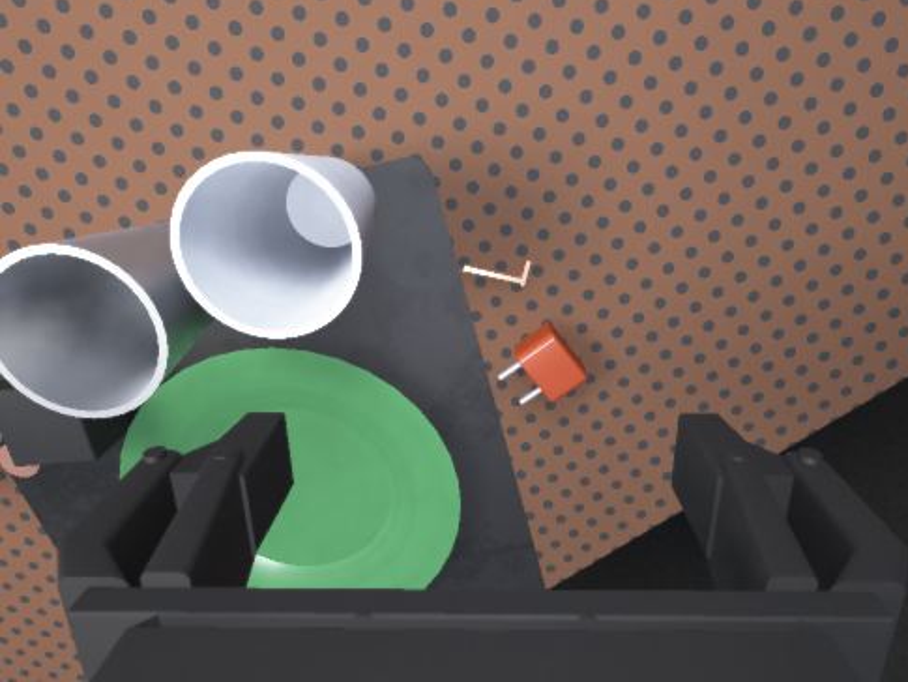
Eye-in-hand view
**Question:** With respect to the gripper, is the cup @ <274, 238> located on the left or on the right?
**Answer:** Left, that's it.

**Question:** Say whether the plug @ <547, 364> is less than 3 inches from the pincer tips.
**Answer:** no

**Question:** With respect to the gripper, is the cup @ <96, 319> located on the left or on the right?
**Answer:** Left.

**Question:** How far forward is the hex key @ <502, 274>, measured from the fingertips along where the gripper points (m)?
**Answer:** Around 0.165 metres forward.

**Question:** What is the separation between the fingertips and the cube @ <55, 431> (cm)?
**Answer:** 25.6 centimetres.

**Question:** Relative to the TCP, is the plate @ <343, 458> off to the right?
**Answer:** no

